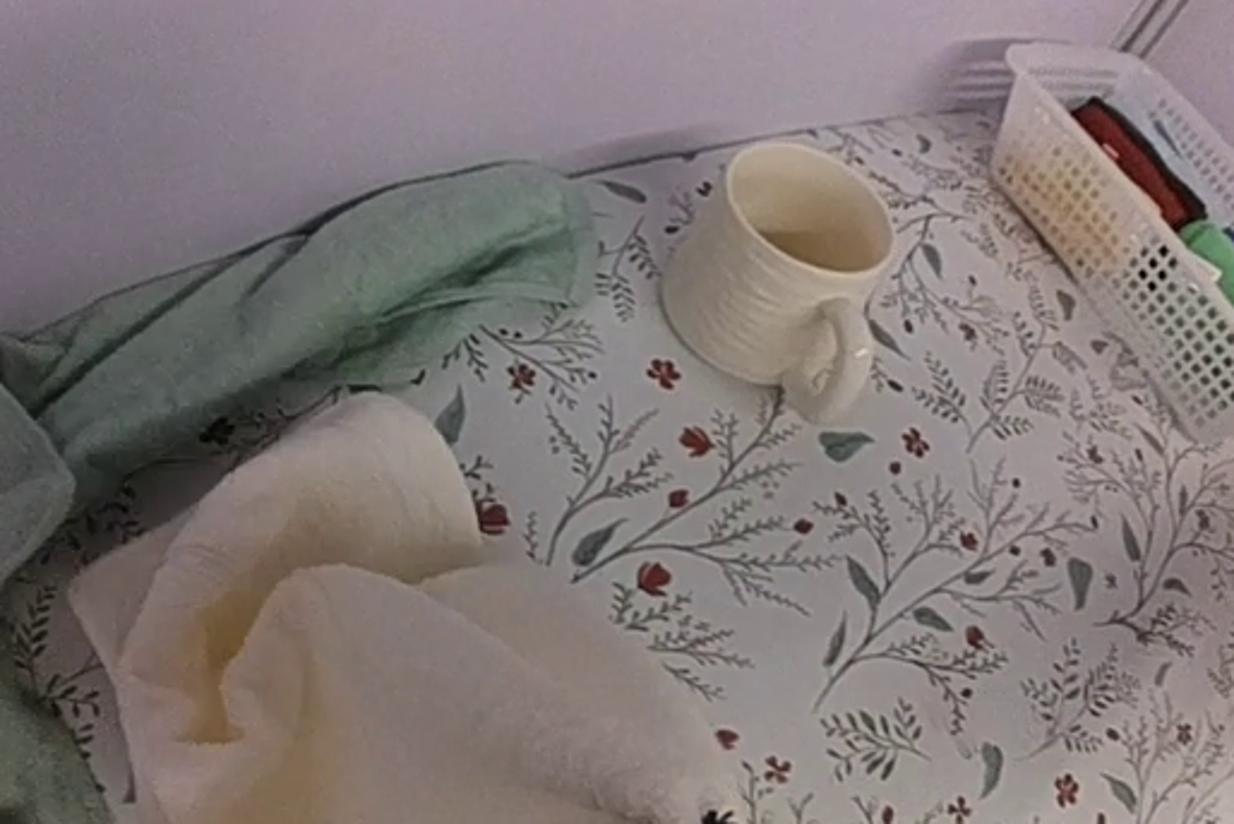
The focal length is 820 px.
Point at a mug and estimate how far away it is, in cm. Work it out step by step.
Location: (776, 267)
Edge pixels: (694, 217), (863, 313)
Span in the image = sqrt((863 - 694)**2 + (313 - 217)**2) = 194 px
Actual span ~ 9.1 cm
Distance = focal length * actual span / span in the image = 820 * 9.1 / 194 = 38.5 cm
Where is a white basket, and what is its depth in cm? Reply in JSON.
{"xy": [1155, 291], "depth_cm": 48.6}
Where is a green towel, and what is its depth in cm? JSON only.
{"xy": [42, 419], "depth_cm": 26.4}
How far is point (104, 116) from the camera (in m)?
0.25
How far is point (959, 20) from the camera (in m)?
0.52
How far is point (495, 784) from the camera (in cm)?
11.3
